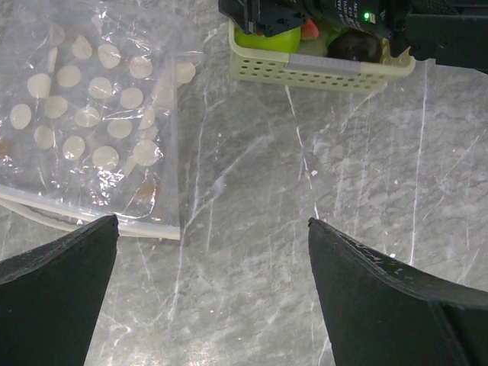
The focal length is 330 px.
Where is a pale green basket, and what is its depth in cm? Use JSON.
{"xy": [256, 65], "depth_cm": 37.0}
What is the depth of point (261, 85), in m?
0.429
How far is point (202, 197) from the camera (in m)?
0.397
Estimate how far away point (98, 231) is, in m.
0.128
